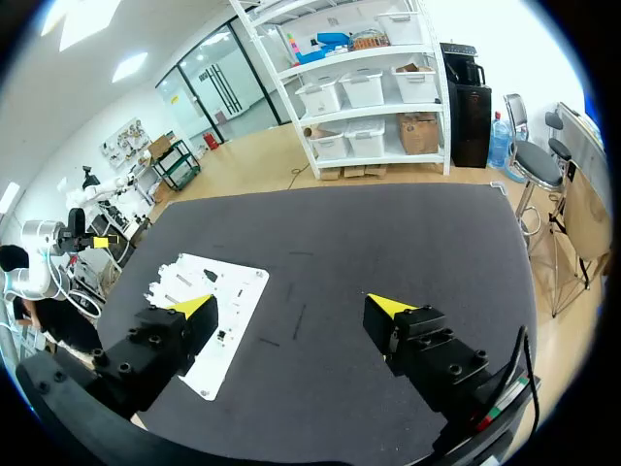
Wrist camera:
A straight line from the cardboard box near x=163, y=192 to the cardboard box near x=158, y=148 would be 32in long.
